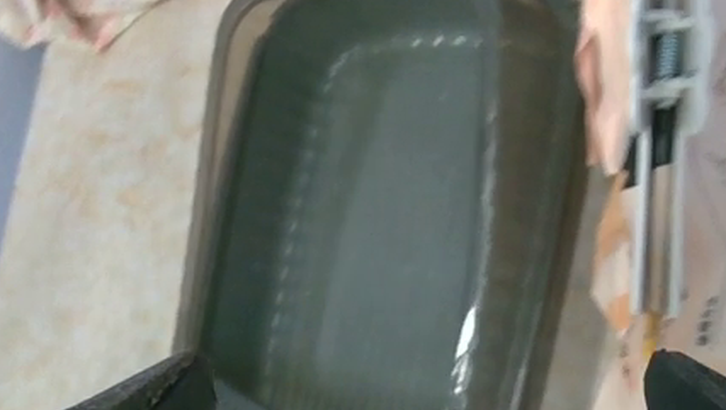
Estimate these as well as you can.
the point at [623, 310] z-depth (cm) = 28
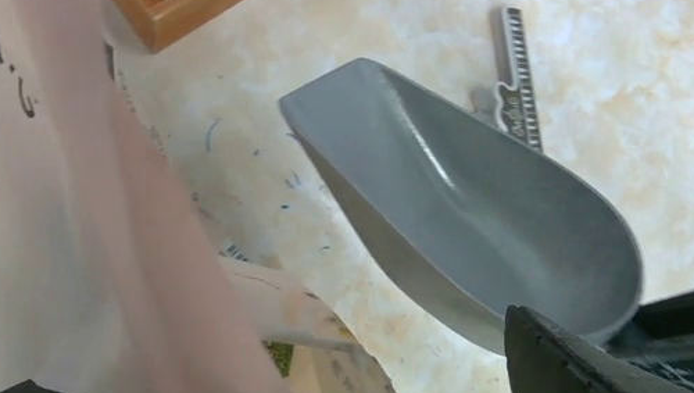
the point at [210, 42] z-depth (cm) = 35
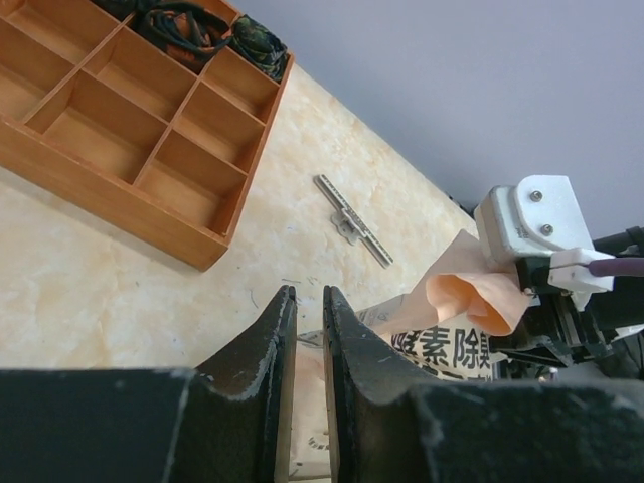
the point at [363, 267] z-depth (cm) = 54
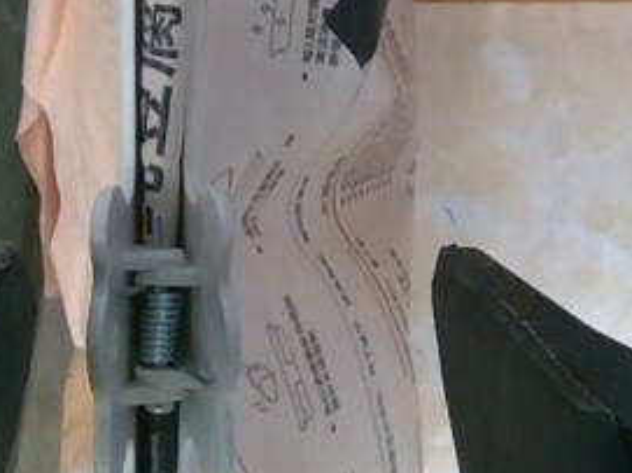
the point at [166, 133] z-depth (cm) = 16
